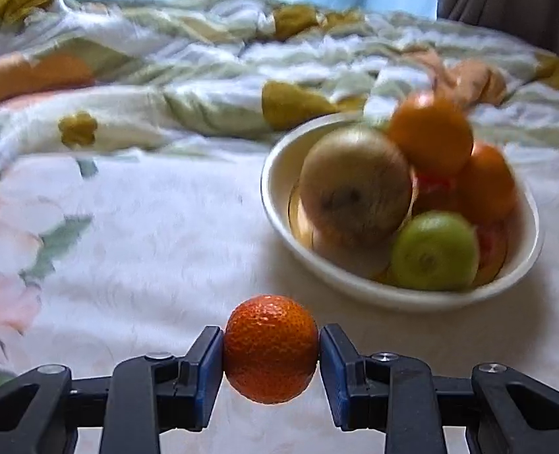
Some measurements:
### So is the surface at 348,29 further from the camera than 70 cm, would you say?
(A) No (B) Yes
B

### So is the surface at 170,150 further from the camera than 100 cm, would you say?
(A) No (B) Yes
A

### So is the surface at 153,126 further from the camera than 200 cm, would you say?
(A) Yes (B) No
B

### So is the surface at 265,288 further from the camera than 64 cm, would you say?
(A) No (B) Yes
A

